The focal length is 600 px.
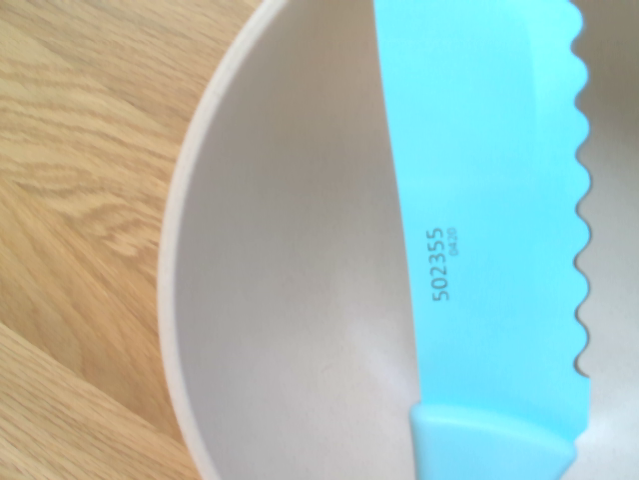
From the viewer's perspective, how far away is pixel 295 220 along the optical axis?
0.177 metres

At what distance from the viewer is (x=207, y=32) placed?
212 mm

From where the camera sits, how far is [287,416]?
17.1 cm

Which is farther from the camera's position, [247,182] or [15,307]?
[15,307]

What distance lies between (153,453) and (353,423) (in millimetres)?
89

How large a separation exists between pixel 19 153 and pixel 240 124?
127 mm

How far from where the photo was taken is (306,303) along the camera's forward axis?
186 millimetres

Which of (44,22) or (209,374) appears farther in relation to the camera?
(44,22)

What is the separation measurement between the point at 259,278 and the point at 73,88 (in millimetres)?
109

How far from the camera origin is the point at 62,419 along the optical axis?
23.6cm

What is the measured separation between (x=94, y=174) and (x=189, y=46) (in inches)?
2.28

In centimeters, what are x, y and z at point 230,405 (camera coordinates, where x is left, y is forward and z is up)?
(2.2, 15.1, -4.2)

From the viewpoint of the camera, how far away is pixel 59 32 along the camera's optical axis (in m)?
0.219

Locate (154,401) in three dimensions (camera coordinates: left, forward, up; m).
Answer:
(0.063, 0.231, -0.063)

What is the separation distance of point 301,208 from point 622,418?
12.5 cm

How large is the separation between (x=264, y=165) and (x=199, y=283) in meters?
0.035

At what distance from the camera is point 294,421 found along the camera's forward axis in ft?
0.568

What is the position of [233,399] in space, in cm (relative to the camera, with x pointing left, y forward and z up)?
(2.2, 15.2, -4.1)

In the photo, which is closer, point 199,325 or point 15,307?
point 199,325

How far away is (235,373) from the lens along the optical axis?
156 mm

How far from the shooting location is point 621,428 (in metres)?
0.197
